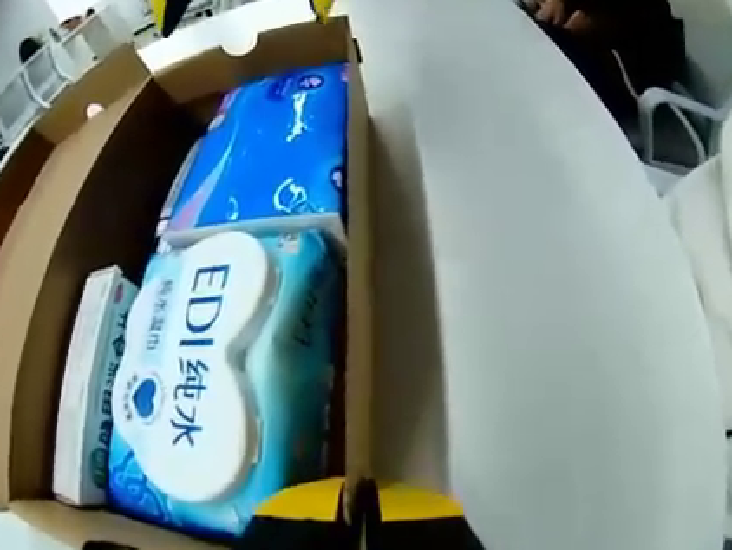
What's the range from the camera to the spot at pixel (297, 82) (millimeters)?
211 millimeters
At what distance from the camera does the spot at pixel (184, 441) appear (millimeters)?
109 millimeters
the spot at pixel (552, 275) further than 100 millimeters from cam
yes
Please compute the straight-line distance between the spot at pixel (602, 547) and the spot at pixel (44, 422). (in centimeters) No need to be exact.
28 centimeters
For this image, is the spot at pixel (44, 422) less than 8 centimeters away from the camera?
no
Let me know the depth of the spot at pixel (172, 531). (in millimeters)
102 millimeters
